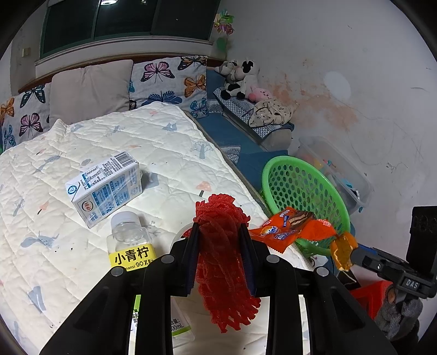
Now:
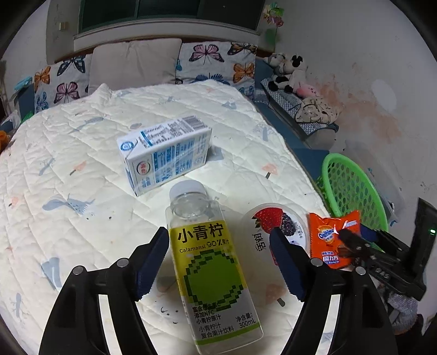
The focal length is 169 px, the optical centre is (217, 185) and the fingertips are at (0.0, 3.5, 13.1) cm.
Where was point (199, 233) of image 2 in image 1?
[130, 256]
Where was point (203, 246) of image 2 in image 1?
[133, 266]
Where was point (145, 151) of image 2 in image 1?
[85, 192]
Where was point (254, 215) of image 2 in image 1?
[183, 234]
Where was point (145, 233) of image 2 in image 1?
[99, 258]
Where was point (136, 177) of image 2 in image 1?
[84, 214]
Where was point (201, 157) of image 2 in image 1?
[136, 188]
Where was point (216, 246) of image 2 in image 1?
[143, 265]
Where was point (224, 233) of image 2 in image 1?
[149, 254]
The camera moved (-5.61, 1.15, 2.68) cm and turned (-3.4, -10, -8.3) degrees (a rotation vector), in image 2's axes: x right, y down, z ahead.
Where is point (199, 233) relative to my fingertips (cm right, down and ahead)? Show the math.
Same point in image 1: (130, 256)
Lens distortion: too large to triangulate
Depth ≈ 13.3 cm
Right of the camera = (x − centre x) × depth ÷ focal length = (199 − 217) × 13.3 ÷ 169 = -1.4 cm
Down from the camera = (y − centre y) × depth ÷ focal length = (233 − 185) × 13.3 ÷ 169 = 3.8 cm
From the fingertips = (right, down, depth) − fingertips = (-1.4, 3.8, 13.3) − (0.0, 3.5, 13.1) = (-1.4, 0.3, 0.2) cm
Between the fingers? yes
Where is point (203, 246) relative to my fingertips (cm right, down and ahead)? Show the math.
Same point in image 1: (133, 266)
Lens distortion: too large to triangulate
Depth ≈ 12.7 cm
Right of the camera ≈ -1.2 cm
Down from the camera ≈ 4.8 cm
From the fingertips = (right, down, depth) − fingertips = (-1.2, 4.8, 12.7) − (0.0, 3.5, 13.1) = (-1.2, 1.3, -0.4) cm
Between the fingers? maybe
